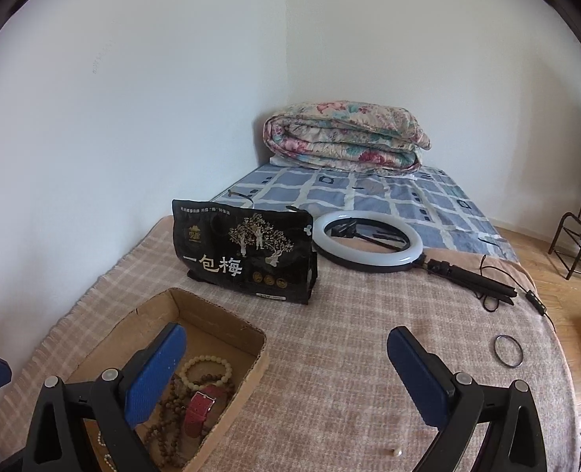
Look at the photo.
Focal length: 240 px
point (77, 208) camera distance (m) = 0.34
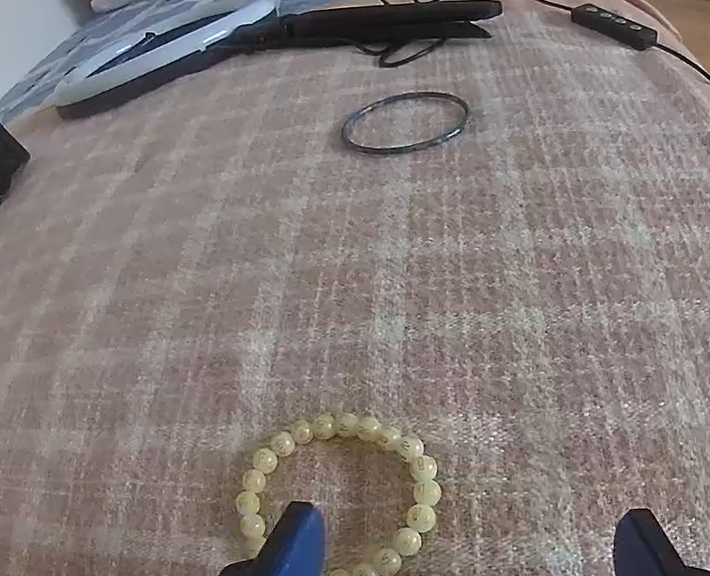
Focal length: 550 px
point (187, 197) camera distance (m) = 0.30
